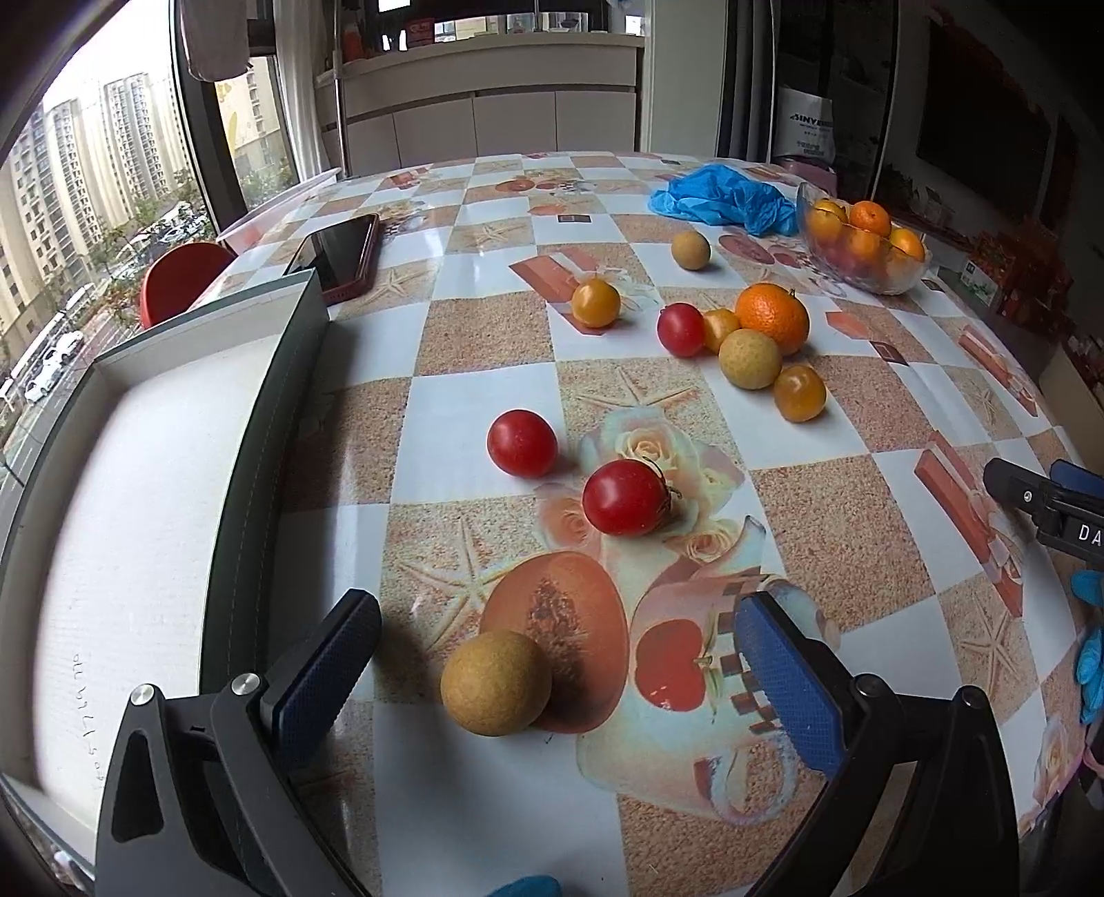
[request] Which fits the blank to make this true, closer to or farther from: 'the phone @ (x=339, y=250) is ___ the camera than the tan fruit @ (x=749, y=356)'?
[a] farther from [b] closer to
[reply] [a]
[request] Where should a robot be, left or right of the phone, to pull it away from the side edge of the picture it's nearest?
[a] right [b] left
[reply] [a]
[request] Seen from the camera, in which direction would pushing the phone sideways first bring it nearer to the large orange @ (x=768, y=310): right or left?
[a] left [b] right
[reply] [b]
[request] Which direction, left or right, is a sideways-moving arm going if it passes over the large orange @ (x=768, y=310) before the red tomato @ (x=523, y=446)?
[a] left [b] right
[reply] [a]
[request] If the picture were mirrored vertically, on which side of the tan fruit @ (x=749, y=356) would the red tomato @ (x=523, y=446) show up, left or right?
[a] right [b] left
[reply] [b]
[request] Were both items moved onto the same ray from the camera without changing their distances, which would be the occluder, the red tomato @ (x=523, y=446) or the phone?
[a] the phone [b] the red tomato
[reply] [b]
